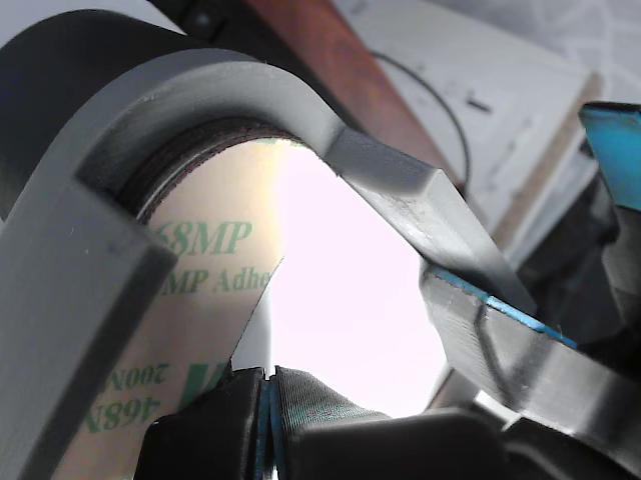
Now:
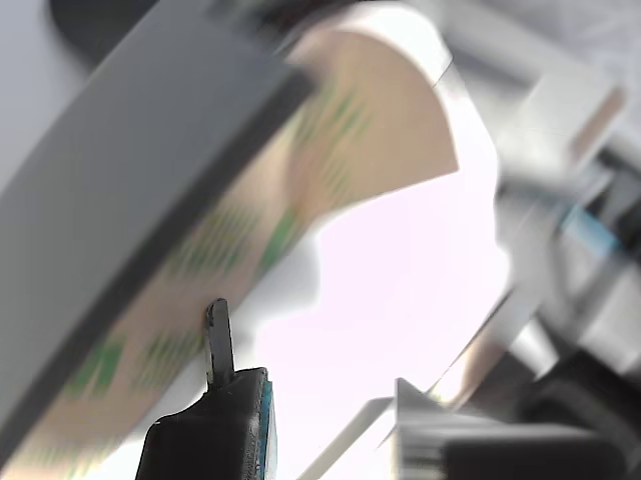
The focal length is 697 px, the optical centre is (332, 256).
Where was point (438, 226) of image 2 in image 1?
[360, 323]
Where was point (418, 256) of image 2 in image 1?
[345, 354]
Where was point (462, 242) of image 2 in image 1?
[392, 329]
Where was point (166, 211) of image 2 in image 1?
[54, 408]
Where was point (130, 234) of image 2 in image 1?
[30, 428]
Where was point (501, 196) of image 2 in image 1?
[426, 279]
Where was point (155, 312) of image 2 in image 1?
[87, 460]
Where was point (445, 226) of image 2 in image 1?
[368, 321]
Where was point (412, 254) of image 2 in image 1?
[338, 354]
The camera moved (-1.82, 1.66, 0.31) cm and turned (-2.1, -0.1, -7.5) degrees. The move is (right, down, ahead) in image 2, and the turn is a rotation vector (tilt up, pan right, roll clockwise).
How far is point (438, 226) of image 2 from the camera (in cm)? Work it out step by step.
Same point in image 1: (360, 323)
Lens distortion: small
With the camera's turn undone = (360, 323) rotated by (2.1, 0.1, 7.5) degrees = (354, 301)
Shift in x = 354 - 438 = -84 px
Pixels from centre = 354 - 332 = 22 px
Depth = (focal length * move right - pixels from centre * move ahead) / shift = (697 * (-1.82) - 22 * 0.31) / (-84) = (-1268.54 - 6.82) / (-84) = -1275.36 / (-84) = 15.2 cm
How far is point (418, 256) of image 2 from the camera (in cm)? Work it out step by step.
Same point in image 1: (345, 354)
Lens distortion: small
With the camera's turn undone = (345, 354) rotated by (2.1, 0.1, 7.5) degrees = (335, 329)
Shift in x = 335 - 418 = -83 px
Pixels from centre = 335 - 332 = 3 px
Depth = (focal length * move right - pixels from centre * move ahead) / shift = (697 * (-1.82) - 3 * 0.31) / (-83) = (-1268.54 - 0.93) / (-83) = -1269.47 / (-83) = 15.3 cm
